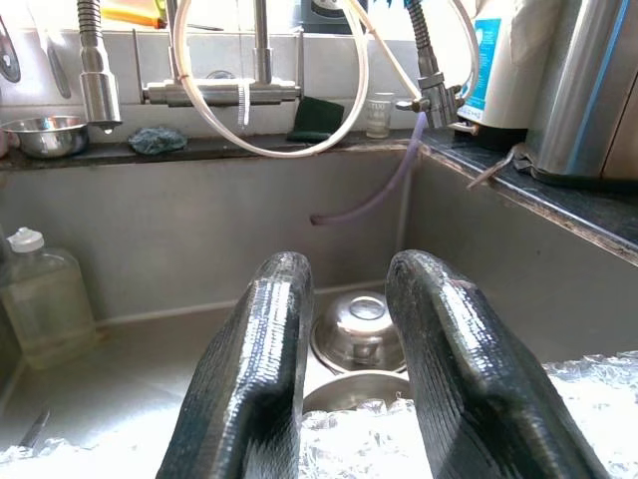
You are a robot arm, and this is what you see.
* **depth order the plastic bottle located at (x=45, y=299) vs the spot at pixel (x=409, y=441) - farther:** The plastic bottle located at (x=45, y=299)
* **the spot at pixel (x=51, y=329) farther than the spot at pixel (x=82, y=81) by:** 7.2 inches
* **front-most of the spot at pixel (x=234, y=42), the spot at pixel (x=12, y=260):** The spot at pixel (x=12, y=260)
